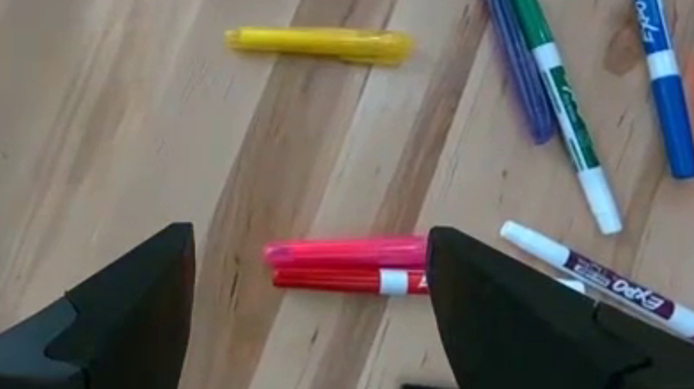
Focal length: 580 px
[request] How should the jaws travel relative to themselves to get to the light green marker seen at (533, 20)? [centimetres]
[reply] Right: 11.1 cm / up: 2.4 cm / forward: 17.5 cm
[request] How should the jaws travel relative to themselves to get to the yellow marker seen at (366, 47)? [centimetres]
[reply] Right: 3.4 cm / up: 1.2 cm / forward: 17.3 cm
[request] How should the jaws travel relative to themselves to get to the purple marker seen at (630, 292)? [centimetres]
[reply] Right: 14.7 cm / down: 8.5 cm / forward: 11.8 cm
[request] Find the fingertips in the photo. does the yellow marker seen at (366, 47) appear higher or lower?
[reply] Higher
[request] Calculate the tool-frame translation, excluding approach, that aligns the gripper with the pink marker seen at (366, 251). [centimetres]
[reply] Right: 3.2 cm / down: 7.0 cm
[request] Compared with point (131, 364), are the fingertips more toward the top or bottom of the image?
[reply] Top
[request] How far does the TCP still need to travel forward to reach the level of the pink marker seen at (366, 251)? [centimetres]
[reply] ~12.8 cm
